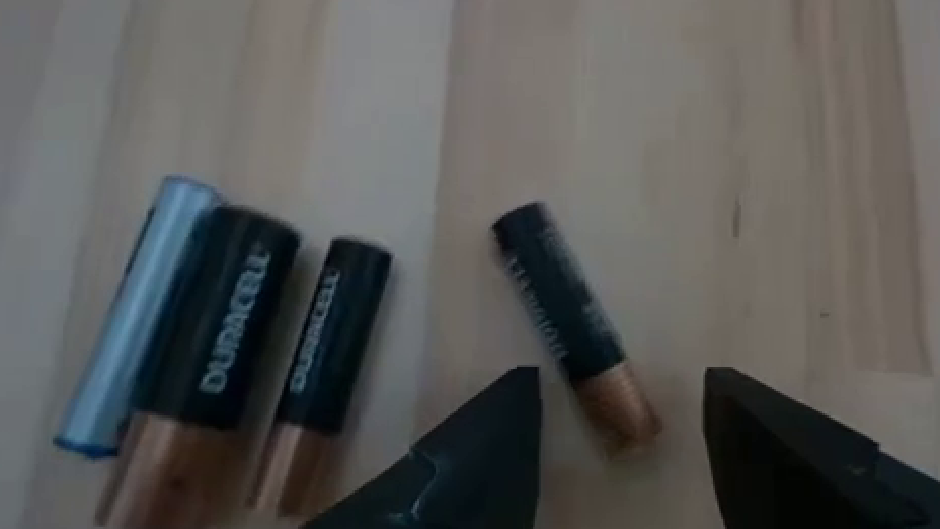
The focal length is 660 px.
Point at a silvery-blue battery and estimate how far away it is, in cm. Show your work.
Location: (124, 357)
Endpoints: (82, 452), (195, 183)
Span in pixels = √((195 − 82)² + (452 − 183)²) = 292 px
Real span ≈ 4.3 cm
Distance from the camera = focal length × real span ÷ span in pixels = 660 × 4.3 ÷ 292 = 9.7 cm
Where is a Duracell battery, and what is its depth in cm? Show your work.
Location: (570, 317)
Endpoints: (510, 212), (639, 446)
Span in pixels = √((639 − 510)² + (446 − 212)²) = 267 px
Real span ≈ 4.4 cm
Distance from the camera = focal length × real span ÷ span in pixels = 660 × 4.4 ÷ 267 = 10.9 cm
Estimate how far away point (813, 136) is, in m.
0.13
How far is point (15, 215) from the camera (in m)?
0.11
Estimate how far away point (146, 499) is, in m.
0.09
